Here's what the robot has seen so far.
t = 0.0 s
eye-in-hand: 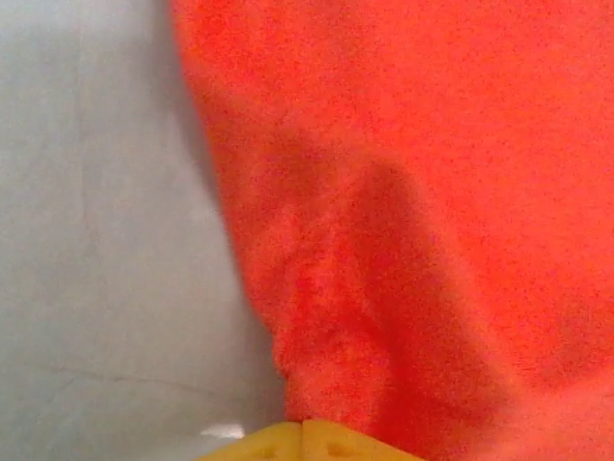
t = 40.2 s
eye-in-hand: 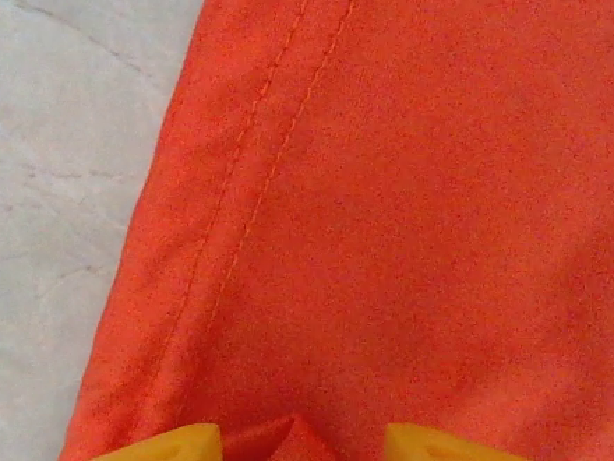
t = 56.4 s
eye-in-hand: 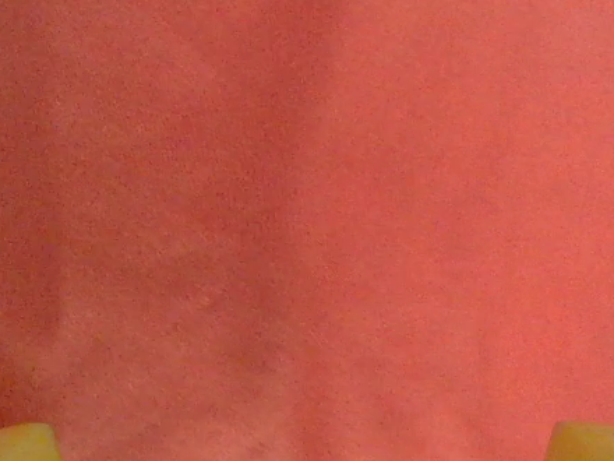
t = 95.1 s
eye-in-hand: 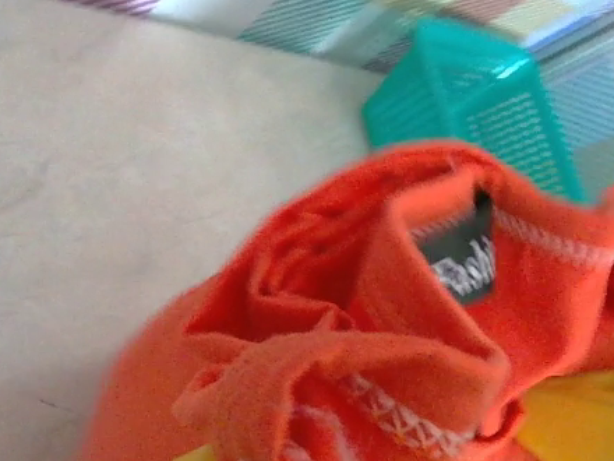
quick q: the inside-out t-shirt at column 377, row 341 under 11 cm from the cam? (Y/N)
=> Y
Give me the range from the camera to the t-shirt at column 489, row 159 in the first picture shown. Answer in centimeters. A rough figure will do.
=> approximately 10 cm
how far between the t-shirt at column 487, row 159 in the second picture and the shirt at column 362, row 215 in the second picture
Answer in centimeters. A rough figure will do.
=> approximately 2 cm
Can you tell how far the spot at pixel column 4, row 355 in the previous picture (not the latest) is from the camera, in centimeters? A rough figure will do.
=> approximately 9 cm
